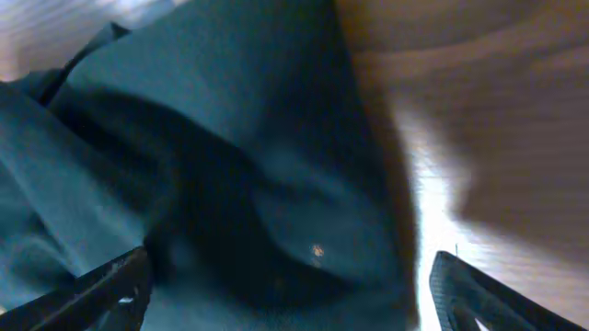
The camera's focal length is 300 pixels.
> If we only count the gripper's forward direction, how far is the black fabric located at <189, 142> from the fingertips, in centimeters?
Close to 4.4 cm.
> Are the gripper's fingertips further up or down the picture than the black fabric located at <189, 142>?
The gripper's fingertips are further down in the picture.
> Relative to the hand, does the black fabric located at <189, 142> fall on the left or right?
From what I can see, left.
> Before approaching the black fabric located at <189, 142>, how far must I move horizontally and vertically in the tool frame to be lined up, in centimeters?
Move 4.2 cm to the left and 2.8 cm up.
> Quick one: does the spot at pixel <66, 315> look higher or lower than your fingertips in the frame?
The spot at pixel <66, 315> is lower in the frame.
